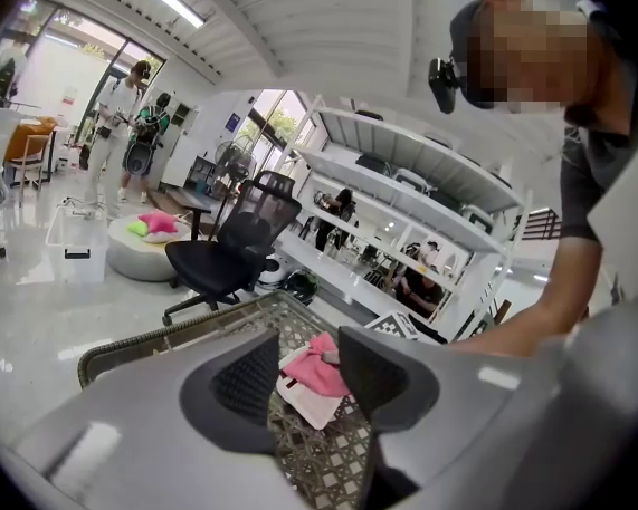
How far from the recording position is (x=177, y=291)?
1.05 meters

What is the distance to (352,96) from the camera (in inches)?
66.17

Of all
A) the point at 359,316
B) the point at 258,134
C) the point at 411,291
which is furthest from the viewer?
the point at 258,134

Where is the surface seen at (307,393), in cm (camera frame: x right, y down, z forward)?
(-1.8, 27.5, 28.1)

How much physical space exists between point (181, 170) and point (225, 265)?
327.7cm

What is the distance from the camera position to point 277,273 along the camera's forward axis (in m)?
1.51

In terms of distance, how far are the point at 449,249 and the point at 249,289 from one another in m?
1.91

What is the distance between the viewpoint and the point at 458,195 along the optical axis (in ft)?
4.57

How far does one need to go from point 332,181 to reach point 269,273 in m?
1.22

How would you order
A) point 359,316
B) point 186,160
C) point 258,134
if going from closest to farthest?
point 359,316, point 186,160, point 258,134

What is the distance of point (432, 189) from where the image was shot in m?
1.18

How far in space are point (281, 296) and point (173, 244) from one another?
0.78m

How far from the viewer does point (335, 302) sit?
183.9 centimetres

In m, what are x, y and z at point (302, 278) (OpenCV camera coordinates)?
(-0.158, 0.225, 1.590)

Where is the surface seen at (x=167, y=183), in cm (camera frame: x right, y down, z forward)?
(-307.3, -143.9, 249.5)

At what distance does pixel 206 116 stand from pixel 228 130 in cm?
76.0

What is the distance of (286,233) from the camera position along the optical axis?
5.813 feet

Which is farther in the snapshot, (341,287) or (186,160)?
(186,160)

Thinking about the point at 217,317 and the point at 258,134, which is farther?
the point at 258,134

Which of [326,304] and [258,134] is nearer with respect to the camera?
[326,304]

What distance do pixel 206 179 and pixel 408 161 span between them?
4.36 metres

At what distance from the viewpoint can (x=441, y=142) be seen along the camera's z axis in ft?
3.54

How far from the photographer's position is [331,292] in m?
1.85
